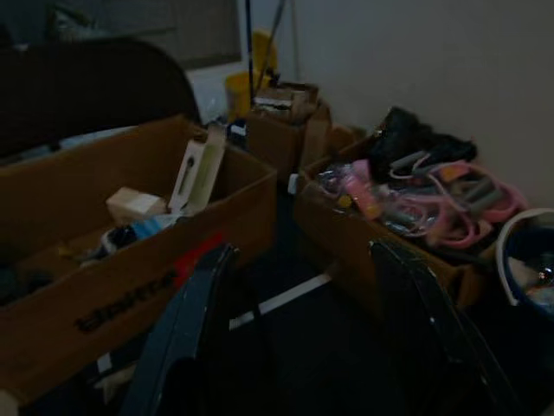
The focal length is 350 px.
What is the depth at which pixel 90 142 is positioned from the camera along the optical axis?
26.54 inches

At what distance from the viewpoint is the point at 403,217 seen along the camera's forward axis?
2.800 ft

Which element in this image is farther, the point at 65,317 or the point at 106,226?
the point at 106,226

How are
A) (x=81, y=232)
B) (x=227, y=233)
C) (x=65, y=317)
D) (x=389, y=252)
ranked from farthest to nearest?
(x=81, y=232), (x=227, y=233), (x=65, y=317), (x=389, y=252)

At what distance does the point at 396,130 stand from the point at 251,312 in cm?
68.8

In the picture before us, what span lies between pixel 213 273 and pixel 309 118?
1369 millimetres

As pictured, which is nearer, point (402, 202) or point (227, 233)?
point (227, 233)

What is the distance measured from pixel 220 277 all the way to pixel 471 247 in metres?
0.871

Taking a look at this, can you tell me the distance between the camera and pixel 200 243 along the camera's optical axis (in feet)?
1.770

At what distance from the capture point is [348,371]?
87.7 centimetres

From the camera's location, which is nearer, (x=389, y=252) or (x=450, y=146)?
(x=389, y=252)

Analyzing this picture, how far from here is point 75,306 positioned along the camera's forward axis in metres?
0.437

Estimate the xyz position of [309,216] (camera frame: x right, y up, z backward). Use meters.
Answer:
(0.082, -0.033, -1.023)

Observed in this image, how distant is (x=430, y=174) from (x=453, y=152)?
0.197m

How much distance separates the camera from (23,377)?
1.421 ft

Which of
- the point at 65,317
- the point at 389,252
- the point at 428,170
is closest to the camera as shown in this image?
the point at 389,252

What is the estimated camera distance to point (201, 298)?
7.8cm

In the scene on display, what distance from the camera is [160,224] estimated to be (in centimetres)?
69.1

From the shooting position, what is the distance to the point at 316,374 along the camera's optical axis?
2.869ft

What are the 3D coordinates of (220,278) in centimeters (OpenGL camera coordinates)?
(-1.5, -1.8, -8.7)

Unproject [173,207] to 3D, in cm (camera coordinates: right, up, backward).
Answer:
(-22.3, -0.6, -73.9)

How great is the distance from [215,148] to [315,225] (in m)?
0.434

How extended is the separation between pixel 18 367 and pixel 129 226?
0.287m
